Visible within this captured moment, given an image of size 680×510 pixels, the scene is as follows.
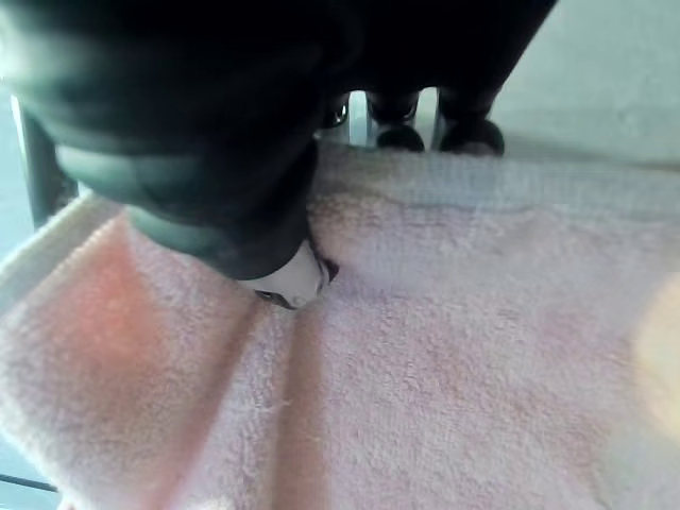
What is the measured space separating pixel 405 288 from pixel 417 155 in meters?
0.046

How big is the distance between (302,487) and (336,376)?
39mm

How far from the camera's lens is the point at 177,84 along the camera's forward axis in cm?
4.1

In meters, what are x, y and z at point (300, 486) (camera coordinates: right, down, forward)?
(-0.011, 0.076, 0.110)

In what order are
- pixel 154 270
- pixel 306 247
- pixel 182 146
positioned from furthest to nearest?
pixel 154 270
pixel 306 247
pixel 182 146

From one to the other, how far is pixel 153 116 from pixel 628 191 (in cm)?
14.1

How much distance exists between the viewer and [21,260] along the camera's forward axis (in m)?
0.100

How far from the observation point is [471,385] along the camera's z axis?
0.374 feet

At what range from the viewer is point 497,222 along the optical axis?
11.0 cm

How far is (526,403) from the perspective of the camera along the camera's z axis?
0.114 metres

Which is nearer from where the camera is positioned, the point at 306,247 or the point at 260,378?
the point at 306,247

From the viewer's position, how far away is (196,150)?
0.048m

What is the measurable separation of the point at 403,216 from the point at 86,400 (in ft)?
0.382

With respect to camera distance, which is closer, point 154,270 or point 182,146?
point 182,146

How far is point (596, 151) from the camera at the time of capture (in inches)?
6.00

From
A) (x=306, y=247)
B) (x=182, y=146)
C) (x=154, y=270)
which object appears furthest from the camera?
(x=154, y=270)

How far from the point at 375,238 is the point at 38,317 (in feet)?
0.356

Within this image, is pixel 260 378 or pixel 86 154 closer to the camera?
pixel 86 154

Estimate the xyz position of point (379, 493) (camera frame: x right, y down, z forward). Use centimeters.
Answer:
(1.7, 7.7, 10.8)

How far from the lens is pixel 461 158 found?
0.104 metres

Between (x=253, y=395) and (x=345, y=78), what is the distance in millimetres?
102

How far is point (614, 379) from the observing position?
0.378ft

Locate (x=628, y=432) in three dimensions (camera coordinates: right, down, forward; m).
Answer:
(0.106, 0.059, 0.111)
